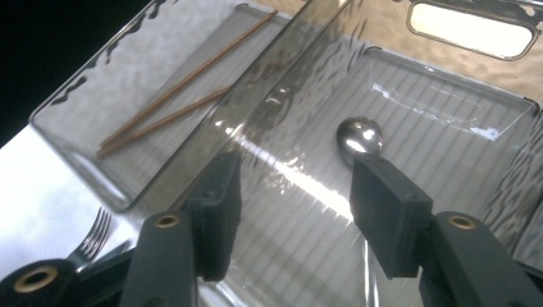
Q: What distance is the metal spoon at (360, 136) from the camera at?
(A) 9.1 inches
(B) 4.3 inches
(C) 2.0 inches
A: (A) 9.1 inches
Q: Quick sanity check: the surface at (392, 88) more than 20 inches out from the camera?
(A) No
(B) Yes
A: (A) No
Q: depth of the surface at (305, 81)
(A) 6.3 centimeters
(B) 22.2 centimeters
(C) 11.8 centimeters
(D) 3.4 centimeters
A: (B) 22.2 centimeters
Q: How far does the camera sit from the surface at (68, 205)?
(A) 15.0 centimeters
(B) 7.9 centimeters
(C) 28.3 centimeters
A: (C) 28.3 centimeters
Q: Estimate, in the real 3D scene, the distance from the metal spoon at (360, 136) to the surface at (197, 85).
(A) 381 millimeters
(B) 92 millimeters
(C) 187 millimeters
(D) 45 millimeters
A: (C) 187 millimeters
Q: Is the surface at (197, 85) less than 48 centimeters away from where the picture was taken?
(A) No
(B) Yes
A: (B) Yes
